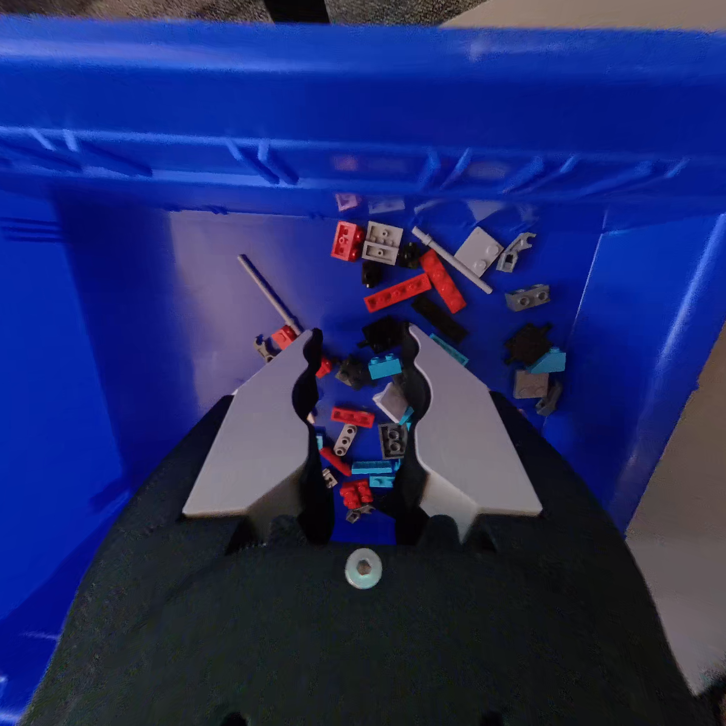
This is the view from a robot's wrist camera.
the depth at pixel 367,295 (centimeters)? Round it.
15 cm
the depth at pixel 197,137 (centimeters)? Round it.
7 cm
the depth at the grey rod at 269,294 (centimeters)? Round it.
15 cm
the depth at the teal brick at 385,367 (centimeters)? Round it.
16 cm
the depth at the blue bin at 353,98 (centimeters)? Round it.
5 cm
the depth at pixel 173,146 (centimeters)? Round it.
7 cm
